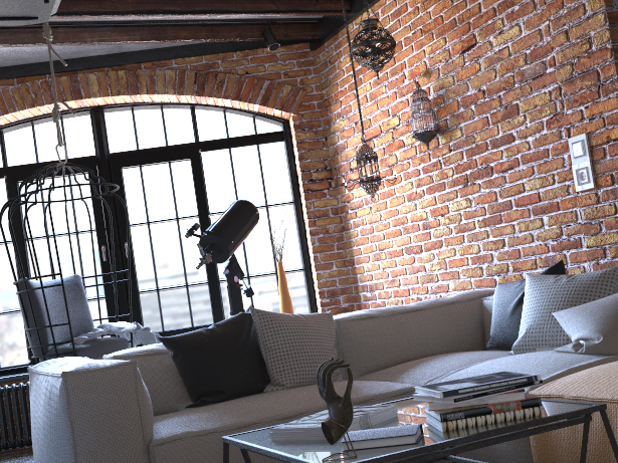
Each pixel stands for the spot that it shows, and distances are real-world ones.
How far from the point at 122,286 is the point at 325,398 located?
4.85 m

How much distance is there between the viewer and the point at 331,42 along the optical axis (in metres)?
6.43

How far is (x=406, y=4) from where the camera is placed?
546cm

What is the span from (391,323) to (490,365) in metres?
0.90

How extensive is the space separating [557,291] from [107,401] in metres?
1.86

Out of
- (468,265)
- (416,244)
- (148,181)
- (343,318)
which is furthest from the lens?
(148,181)

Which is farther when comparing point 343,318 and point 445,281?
point 445,281

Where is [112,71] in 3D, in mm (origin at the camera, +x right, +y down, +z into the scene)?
(-1440, -1167, 6514)

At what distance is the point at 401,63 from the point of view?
559 centimetres

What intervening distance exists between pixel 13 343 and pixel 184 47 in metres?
38.4

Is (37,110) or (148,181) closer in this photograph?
(37,110)

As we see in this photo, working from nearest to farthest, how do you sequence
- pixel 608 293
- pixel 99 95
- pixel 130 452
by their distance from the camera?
pixel 130 452
pixel 608 293
pixel 99 95

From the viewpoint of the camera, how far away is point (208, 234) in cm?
556

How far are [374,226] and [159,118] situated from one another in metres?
39.6

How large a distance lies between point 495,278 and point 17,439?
3395 millimetres

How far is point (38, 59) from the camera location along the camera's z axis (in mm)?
6392

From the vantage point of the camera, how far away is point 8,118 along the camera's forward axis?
6491mm

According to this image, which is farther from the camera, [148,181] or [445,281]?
[148,181]

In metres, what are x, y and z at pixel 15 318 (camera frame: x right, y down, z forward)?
(-13.97, 4.16, 42.18)

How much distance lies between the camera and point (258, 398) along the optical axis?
11.6 feet

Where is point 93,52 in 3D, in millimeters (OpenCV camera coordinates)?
(-1550, -1289, 6425)

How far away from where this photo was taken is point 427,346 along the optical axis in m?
4.29

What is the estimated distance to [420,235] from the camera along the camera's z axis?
18.4ft
